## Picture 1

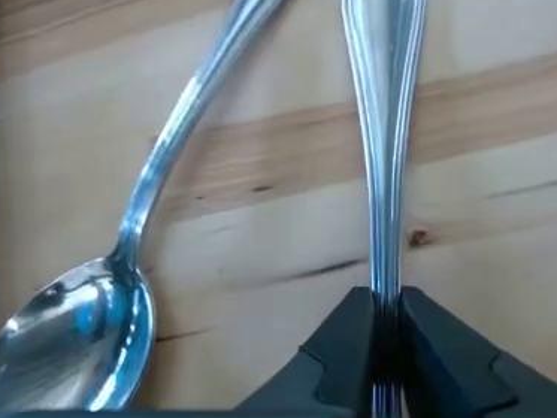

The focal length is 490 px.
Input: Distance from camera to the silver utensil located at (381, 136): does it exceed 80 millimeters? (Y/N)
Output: Y
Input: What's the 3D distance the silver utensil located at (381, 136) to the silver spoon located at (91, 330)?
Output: 91 millimeters
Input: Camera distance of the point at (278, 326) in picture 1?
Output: It's about 124 millimeters away.
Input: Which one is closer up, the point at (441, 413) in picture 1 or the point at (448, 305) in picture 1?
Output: The closer one is the point at (441, 413) in picture 1.
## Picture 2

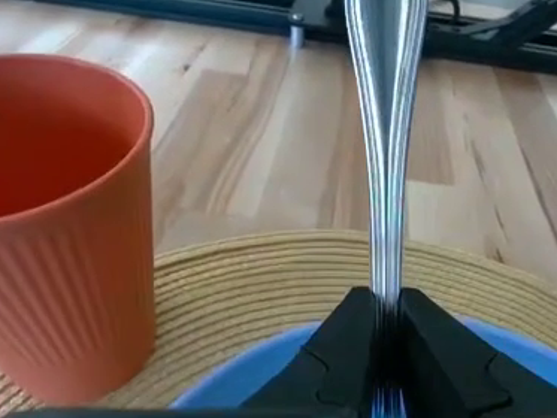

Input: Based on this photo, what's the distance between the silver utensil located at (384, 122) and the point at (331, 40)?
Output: Around 422 millimeters.
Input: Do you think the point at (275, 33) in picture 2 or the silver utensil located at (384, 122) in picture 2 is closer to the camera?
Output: The silver utensil located at (384, 122) in picture 2 is the nearer one.
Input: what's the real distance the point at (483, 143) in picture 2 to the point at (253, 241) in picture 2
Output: Around 204 millimeters, point to point.
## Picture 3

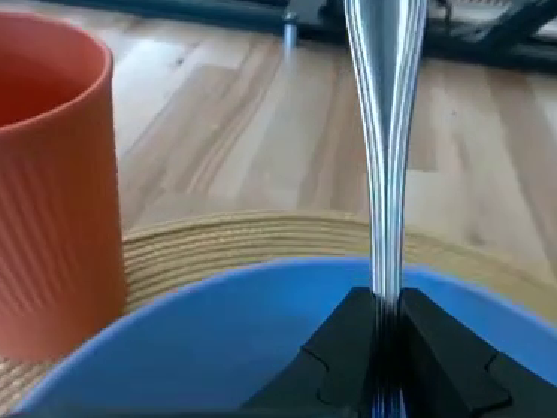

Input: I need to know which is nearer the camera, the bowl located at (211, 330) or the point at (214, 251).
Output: It looks like the bowl located at (211, 330) is nearer.
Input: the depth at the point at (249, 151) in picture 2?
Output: 342 millimeters, roughly.
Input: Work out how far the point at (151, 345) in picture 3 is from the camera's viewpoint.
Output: The camera is 130 millimeters from the point at (151, 345) in picture 3.
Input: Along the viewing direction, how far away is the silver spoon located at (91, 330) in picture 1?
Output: 133 millimeters or so.
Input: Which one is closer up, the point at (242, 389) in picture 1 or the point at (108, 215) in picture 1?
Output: The point at (242, 389) in picture 1 is nearer.
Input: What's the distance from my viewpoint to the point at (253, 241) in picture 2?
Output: It's 271 millimeters away.
